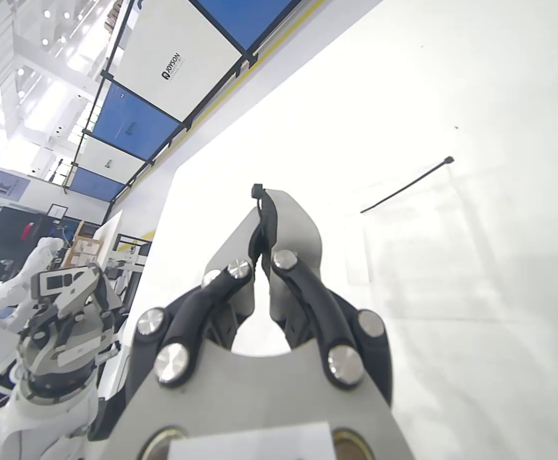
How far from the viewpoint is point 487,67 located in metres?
0.216

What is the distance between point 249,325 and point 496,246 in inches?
10.99

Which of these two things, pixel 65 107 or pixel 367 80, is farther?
pixel 65 107

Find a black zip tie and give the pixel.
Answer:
[258, 191]

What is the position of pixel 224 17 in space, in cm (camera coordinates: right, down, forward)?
(-48.5, -191.1, 180.5)

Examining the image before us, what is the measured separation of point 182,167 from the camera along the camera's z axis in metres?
0.735

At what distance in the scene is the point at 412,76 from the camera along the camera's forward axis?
26.7 cm

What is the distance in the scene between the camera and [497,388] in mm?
162

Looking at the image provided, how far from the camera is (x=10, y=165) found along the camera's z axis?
13.639ft

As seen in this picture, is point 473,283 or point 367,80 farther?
point 367,80

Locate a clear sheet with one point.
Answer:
(423,258)

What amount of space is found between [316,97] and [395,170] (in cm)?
21.8

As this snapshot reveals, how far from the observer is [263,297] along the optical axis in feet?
1.070

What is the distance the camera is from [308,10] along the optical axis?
1641 millimetres

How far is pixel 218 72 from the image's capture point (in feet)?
7.494

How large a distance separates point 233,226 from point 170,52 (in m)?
2.666

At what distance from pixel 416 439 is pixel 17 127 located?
23.902 ft

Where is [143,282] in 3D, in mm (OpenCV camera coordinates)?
(-408, 156, 673)

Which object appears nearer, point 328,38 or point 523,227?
point 523,227
